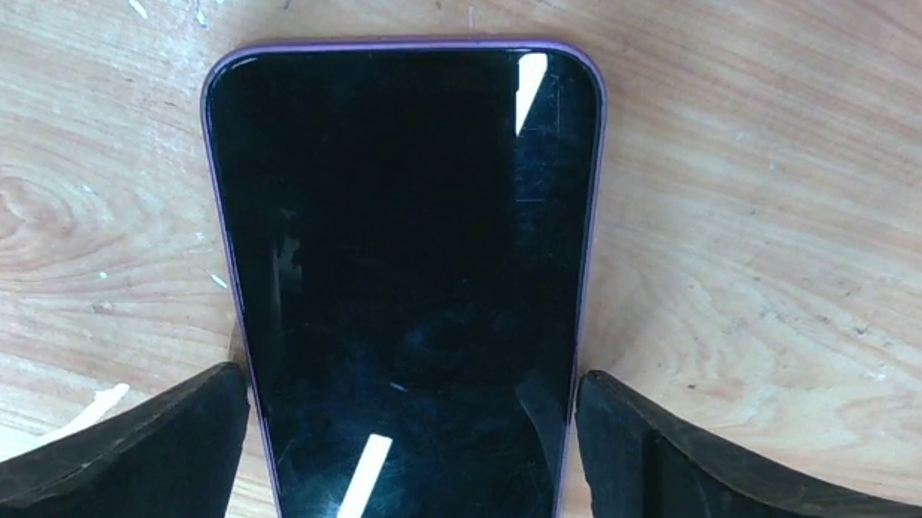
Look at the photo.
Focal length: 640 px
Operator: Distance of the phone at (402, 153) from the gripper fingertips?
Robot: ~5.4 centimeters
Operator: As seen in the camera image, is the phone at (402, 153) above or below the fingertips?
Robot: above
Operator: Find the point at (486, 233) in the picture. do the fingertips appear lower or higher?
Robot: lower
